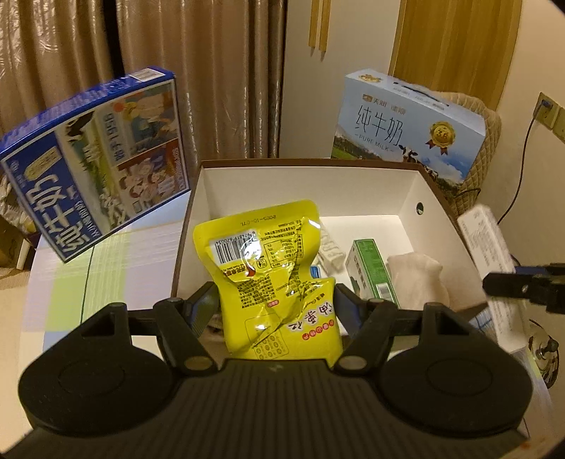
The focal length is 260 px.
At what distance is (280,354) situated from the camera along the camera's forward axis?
0.131m

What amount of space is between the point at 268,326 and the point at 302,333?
0.019 metres

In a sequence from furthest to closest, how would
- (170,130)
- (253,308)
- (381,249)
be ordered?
(381,249)
(170,130)
(253,308)

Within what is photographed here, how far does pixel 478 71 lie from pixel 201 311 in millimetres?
839

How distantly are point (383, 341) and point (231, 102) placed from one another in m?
1.361

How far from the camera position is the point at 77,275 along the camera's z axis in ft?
1.087

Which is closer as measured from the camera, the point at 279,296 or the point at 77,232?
the point at 279,296

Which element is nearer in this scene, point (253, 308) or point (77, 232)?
point (253, 308)

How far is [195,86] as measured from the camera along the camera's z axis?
3.695 feet

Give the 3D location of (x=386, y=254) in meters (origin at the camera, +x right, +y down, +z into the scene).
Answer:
(0.178, 0.048, 0.399)

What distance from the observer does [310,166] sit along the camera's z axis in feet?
1.198

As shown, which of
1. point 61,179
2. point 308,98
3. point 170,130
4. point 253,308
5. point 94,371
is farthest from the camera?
point 308,98

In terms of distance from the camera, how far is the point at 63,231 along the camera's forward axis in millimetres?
311

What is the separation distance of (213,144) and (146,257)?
1.197 metres

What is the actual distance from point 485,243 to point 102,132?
446mm

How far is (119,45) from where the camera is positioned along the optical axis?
845 mm

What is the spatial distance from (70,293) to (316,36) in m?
0.937

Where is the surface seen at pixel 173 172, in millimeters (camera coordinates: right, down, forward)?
(-178, -90, 424)

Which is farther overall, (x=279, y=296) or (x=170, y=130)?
(x=170, y=130)

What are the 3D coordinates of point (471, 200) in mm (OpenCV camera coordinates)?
(698, -87, 751)

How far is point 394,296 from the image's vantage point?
0.933 feet

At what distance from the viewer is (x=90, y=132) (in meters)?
0.272

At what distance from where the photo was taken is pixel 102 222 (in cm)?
36.6
